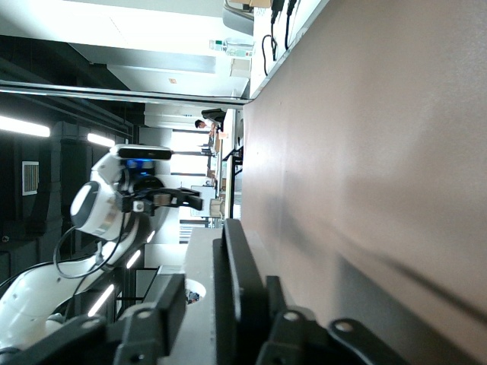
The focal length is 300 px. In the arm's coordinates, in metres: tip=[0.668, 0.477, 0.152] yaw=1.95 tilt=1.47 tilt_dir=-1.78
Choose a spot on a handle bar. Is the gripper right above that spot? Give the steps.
Handle bar: at (236, 289)
Where the gripper would land: (464, 289)
Offset right in the picture ≈ 0.019 m (measured parallel to the ground, though from here the point appears left of the landing spot)
Offset up in the picture ≈ -0.001 m
Picture right, in the arm's axes = (cos(yaw), sin(yaw)) = (cos(1.95), sin(1.95)) = (-0.370, 0.929)
Picture up, in the arm's axes = (-sin(yaw), cos(yaw)) = (-0.929, -0.370)
Move = offset right × picture right + offset up × picture up = 0.019 × (-0.370, 0.929) + (-0.001) × (-0.929, -0.370) = (-0.006, 0.018) m
New position = tip + move = (0.668, 0.477) + (-0.006, 0.018) = (0.662, 0.495) m
Length of the move = √((-0.006)² + 0.018²) = 0.019 m
Lined up (within 0.02 m)? 0.019 < 0.02, so yes
